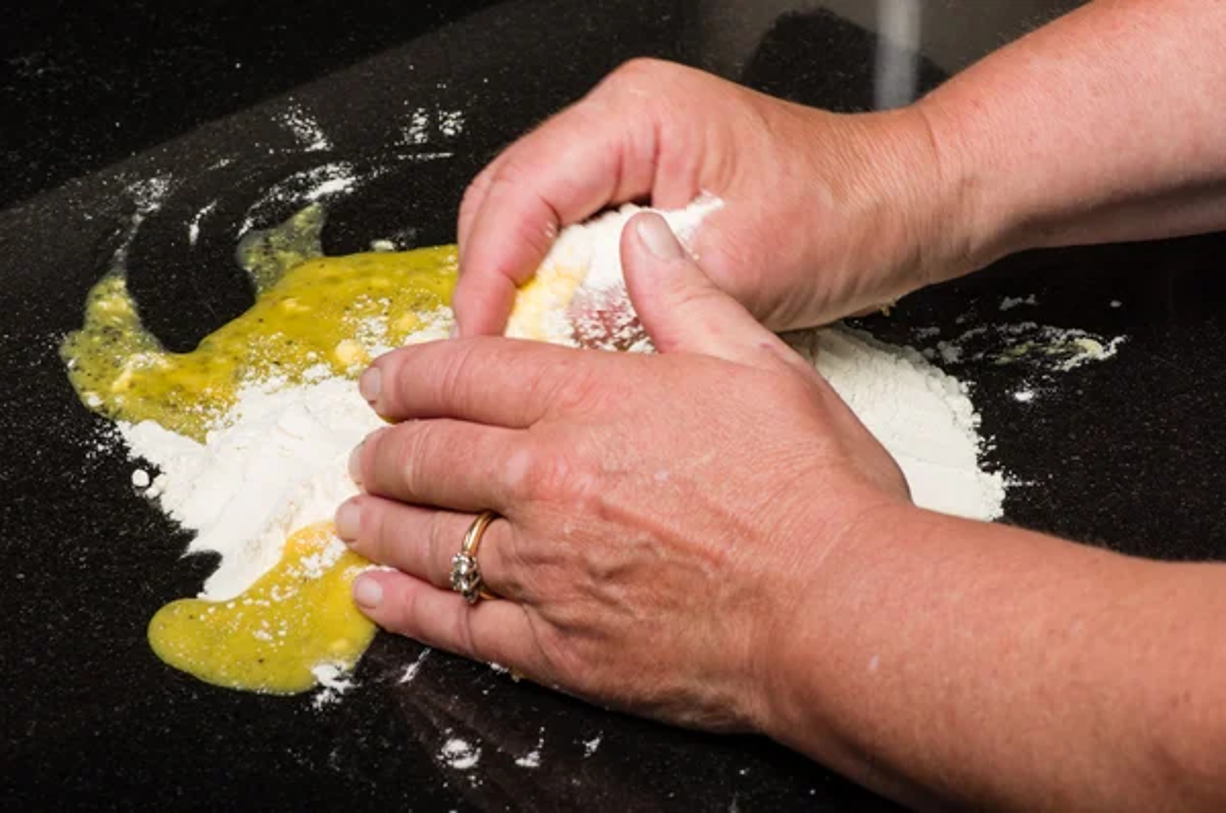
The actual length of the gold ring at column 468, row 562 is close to 2.3cm.
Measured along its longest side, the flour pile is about 23.4cm.
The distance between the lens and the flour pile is 67.7cm.
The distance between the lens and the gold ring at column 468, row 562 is 62.1cm.
